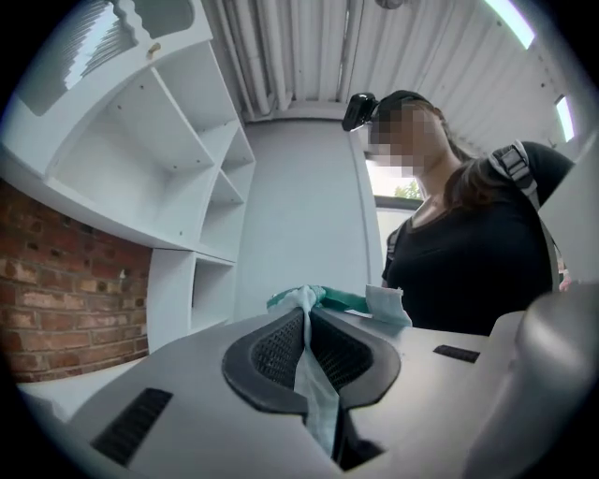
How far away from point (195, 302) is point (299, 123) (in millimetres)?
1691

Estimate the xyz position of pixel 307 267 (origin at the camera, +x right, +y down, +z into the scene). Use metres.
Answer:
(0.019, 0.164, 0.786)

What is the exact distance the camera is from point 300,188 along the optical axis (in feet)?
3.116

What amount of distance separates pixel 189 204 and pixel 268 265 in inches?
19.67

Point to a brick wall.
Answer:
[65, 291]

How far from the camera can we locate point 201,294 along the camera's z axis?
58.6cm

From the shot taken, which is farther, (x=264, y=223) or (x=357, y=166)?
(x=357, y=166)

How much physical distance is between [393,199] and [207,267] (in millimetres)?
1588

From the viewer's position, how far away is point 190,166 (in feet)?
1.417

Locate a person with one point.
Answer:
(468,254)

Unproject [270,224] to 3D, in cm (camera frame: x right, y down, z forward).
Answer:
(-20.9, -8.0, 85.6)

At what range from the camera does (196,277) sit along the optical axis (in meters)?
0.609

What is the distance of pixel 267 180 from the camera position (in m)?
0.970

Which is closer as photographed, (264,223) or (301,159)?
(264,223)

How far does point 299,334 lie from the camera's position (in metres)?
0.095

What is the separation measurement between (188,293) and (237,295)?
406 millimetres

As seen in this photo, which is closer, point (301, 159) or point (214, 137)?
point (214, 137)

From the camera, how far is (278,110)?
1.028m

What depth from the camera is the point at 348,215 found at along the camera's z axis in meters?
0.899

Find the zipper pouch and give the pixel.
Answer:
(339, 300)
